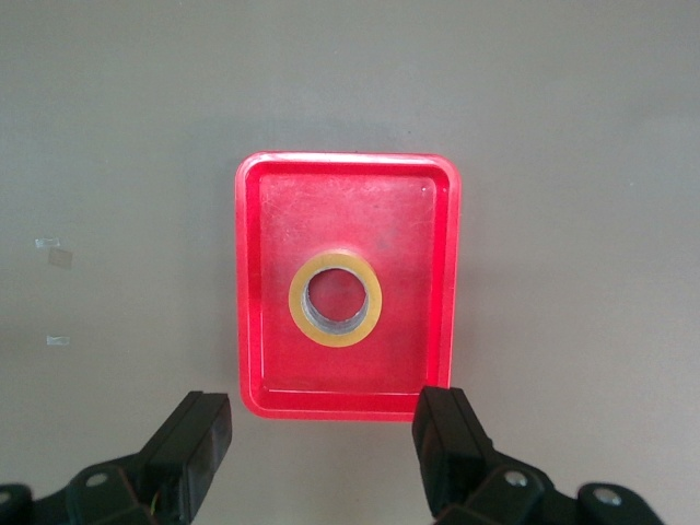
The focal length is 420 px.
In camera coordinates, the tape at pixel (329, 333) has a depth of 20 in.
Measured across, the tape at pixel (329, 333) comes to 4 in.
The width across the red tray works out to 10 in.
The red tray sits 21 in from the camera.
